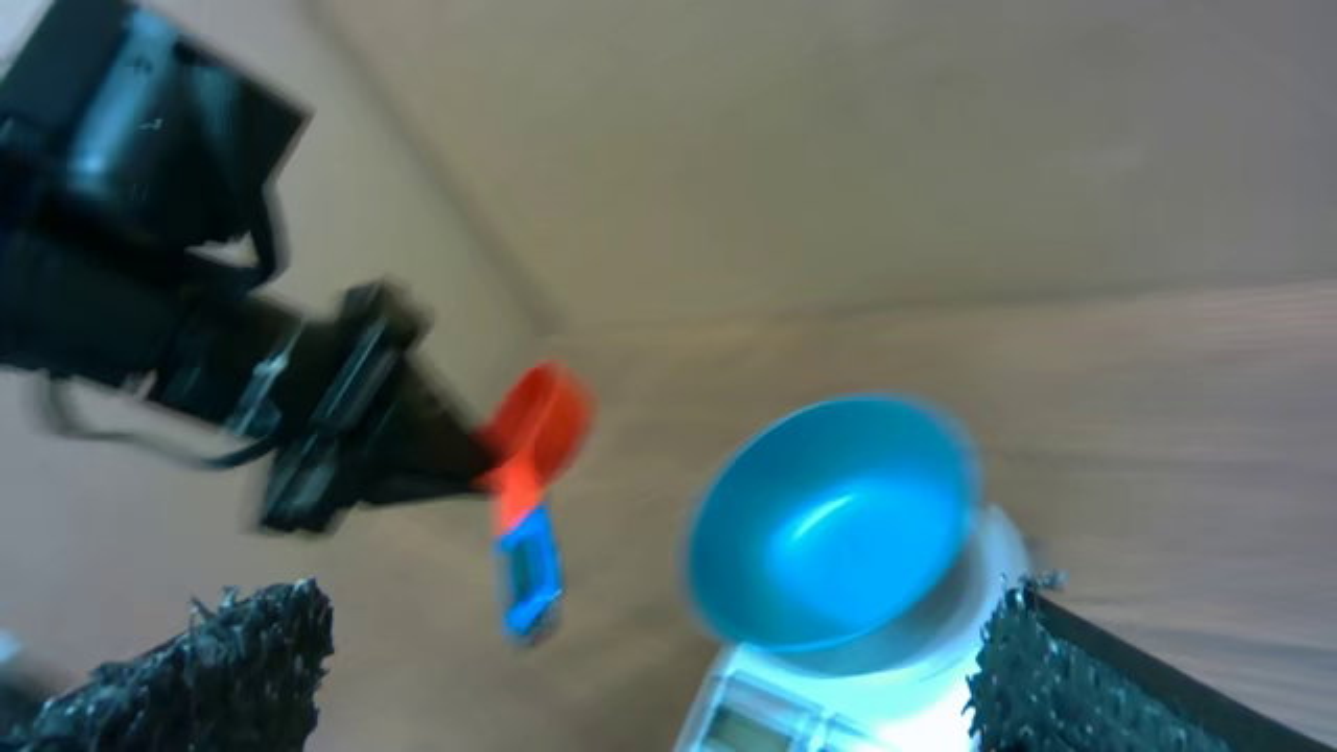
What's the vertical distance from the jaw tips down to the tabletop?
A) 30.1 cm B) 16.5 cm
A

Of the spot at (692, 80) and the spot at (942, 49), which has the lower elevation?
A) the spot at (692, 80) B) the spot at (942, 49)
B

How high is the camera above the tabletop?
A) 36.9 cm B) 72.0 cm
A

